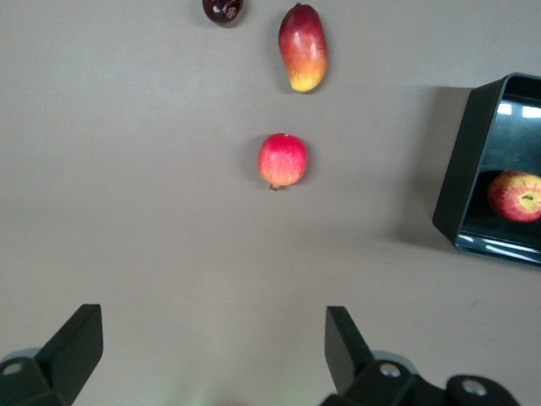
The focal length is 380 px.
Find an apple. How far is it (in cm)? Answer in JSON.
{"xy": [516, 192], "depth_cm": 52.5}
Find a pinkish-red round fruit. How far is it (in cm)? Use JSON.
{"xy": [283, 157], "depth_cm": 55.0}
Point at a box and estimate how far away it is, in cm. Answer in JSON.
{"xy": [503, 130], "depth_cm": 57.7}
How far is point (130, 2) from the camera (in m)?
0.605
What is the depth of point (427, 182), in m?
0.603
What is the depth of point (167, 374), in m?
0.706
